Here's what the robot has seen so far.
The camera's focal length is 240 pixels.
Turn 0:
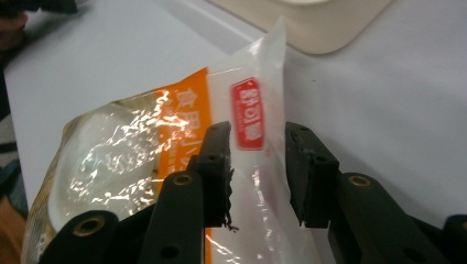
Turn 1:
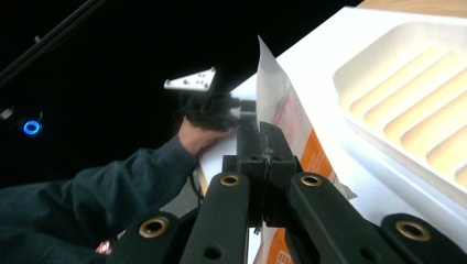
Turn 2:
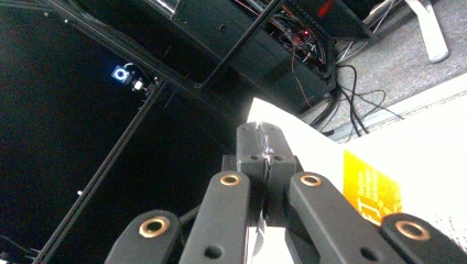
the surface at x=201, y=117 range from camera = 1.441 metres
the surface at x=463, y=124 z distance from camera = 0.296 metres
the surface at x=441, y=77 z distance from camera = 0.999 metres
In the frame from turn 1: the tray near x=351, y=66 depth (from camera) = 0.324 metres
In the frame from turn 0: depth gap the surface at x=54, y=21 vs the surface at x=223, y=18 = 0.139 metres
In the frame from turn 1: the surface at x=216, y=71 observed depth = 0.423 metres
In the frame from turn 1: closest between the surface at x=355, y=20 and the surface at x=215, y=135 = The surface at x=215, y=135
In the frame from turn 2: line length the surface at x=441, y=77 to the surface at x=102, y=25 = 1.519 metres
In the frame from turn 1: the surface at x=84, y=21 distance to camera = 1.016 metres
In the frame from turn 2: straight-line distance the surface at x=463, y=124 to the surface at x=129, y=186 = 1.126 metres
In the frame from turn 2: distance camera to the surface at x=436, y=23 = 1.146 metres
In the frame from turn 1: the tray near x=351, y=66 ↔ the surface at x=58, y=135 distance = 1.417 metres
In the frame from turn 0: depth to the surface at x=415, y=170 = 0.123 metres
